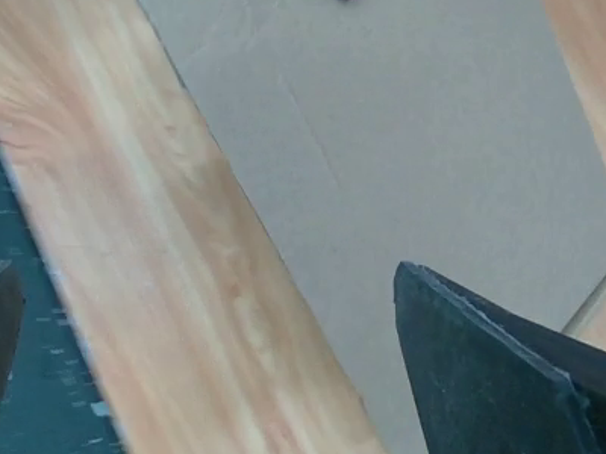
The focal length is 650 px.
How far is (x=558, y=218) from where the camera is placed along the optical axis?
0.286 meters

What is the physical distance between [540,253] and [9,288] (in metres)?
0.215

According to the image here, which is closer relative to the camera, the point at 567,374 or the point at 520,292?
the point at 567,374

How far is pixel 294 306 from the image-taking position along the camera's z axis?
12.28 inches

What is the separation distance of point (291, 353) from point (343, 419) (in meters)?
0.038

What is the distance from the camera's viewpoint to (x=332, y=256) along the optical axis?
207 mm

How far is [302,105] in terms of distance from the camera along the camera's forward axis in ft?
0.646

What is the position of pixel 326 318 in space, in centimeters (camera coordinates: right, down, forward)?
(0.7, 2.9, 20.8)

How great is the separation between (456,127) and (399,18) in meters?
0.045

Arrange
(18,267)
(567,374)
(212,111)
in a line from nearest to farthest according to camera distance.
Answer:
(567,374) < (212,111) < (18,267)

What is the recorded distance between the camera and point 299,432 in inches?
11.78

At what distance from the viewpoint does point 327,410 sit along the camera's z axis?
0.304 m

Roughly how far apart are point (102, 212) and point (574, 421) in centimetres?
25.8

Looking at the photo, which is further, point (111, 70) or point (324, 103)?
point (111, 70)

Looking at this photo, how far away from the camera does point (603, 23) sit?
0.384m

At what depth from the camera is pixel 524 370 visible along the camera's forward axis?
0.303 ft

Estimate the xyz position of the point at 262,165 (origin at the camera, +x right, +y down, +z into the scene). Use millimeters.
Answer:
(-12, -18, 190)

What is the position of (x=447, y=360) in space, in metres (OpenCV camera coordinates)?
(0.025, 0.024, 0.120)

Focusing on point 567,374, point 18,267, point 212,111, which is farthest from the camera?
point 18,267

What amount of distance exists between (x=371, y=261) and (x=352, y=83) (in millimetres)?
57

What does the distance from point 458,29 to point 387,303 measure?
101mm

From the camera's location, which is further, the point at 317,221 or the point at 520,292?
the point at 520,292

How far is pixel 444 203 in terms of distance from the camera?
237 millimetres
